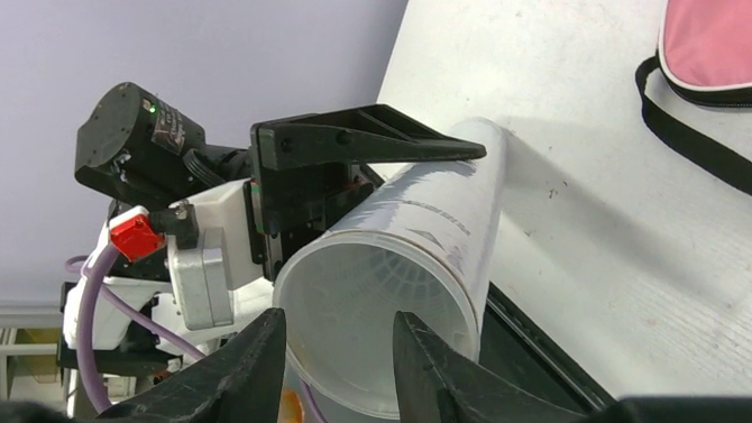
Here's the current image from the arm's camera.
| the ribbed white shuttlecock skirt seen at (404, 274) L-R distance from jaws | 0.028 m right |
| TCP lateral offset to the pink SPORT cover seen at (739, 39) | 0.247 m right |
| sensor-to-pink SPORT cover seen at (739, 39) distance | 0.299 m |
